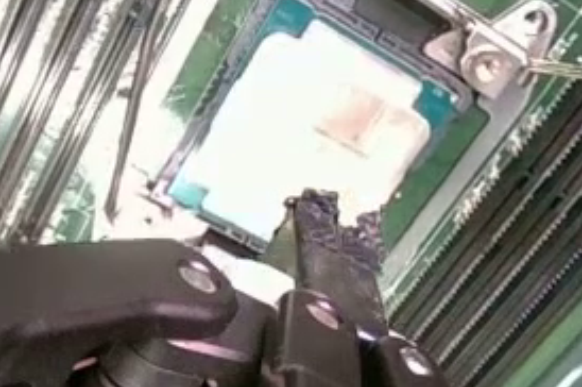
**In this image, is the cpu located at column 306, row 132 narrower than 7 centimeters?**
Yes

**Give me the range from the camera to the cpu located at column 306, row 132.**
The camera sees the cpu located at column 306, row 132 at a depth of 184 millimeters.

